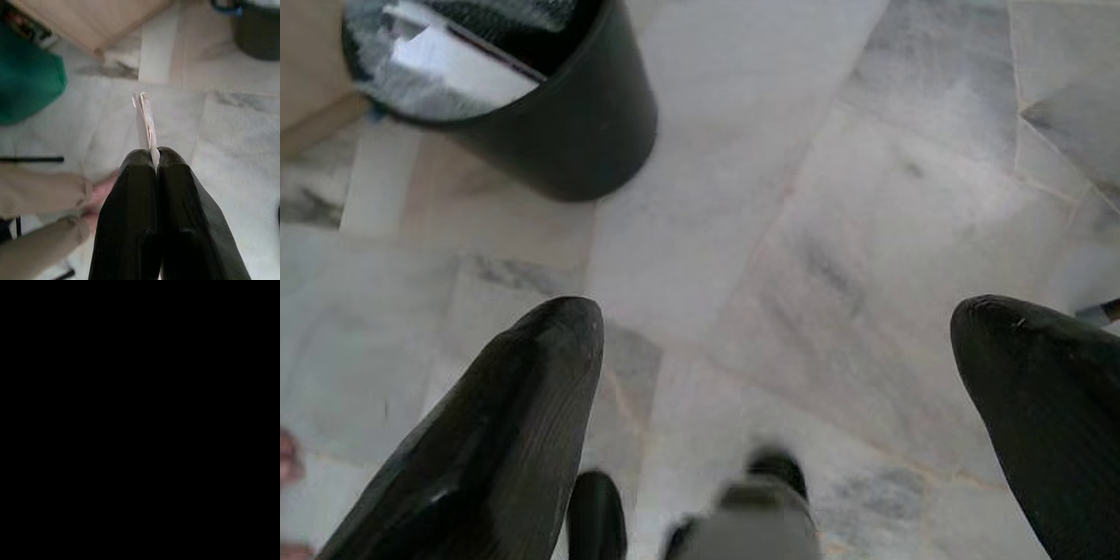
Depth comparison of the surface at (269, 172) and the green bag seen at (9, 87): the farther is the green bag seen at (9, 87).
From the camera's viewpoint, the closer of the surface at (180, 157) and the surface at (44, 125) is the surface at (180, 157).
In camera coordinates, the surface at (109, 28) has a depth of 754 millimeters.
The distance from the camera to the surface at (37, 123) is 982 millimeters.
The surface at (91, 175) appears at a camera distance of 837 millimeters.
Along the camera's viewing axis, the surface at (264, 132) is 646 millimeters out.
